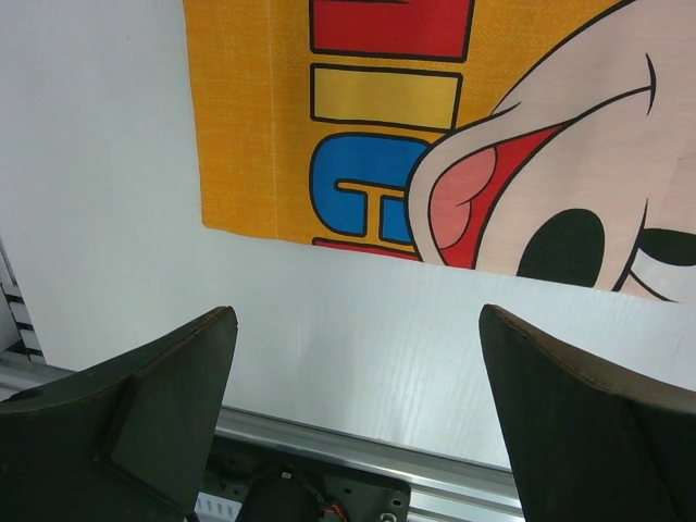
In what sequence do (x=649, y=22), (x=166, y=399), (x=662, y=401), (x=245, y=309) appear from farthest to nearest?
(x=245, y=309)
(x=649, y=22)
(x=166, y=399)
(x=662, y=401)

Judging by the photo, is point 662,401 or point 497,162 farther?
point 497,162

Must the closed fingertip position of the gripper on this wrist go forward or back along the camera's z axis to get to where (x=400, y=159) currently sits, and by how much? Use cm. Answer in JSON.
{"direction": "forward", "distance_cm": 7.1}

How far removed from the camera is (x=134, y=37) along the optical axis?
222 mm

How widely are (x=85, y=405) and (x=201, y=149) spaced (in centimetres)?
19.9

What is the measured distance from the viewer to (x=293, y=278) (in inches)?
10.65

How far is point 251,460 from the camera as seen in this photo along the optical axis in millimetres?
353

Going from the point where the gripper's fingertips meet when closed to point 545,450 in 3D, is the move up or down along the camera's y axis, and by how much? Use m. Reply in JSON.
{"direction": "down", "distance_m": 0.025}

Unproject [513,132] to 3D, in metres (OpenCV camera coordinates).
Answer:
(0.077, -0.062, 0.202)

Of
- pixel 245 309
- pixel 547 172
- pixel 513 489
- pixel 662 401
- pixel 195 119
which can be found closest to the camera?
pixel 662 401

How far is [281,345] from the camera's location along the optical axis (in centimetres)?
29.9

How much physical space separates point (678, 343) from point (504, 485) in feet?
0.54

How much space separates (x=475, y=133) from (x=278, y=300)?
159 mm

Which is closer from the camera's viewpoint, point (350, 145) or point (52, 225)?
point (350, 145)

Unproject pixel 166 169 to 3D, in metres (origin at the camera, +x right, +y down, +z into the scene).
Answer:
(-0.112, -0.056, 0.254)

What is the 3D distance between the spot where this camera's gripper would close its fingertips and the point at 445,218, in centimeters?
10.3

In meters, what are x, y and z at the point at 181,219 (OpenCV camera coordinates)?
(-0.109, -0.027, 0.268)

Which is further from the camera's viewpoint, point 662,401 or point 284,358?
point 284,358

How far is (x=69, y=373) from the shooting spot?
0.39m

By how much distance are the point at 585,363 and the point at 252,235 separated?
0.677ft

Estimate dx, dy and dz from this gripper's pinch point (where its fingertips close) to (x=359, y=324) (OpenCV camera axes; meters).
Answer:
(0.003, 0.022, 0.127)

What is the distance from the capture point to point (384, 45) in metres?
0.20

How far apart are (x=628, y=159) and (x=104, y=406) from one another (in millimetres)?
224

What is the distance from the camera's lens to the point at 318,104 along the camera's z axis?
0.711 feet

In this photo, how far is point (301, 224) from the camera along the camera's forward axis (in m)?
0.25

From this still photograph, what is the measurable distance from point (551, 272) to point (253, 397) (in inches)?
9.19

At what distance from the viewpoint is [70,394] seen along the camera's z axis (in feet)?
0.24
